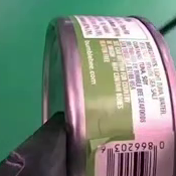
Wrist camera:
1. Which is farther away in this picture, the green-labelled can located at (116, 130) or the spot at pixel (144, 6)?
spot at pixel (144, 6)
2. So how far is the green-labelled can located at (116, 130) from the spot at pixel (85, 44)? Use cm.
2.7
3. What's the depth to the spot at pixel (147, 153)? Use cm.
8.9
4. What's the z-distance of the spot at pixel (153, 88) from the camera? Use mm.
92
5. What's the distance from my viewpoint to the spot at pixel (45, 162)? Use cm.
7.1
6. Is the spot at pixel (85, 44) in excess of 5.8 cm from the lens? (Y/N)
Y.
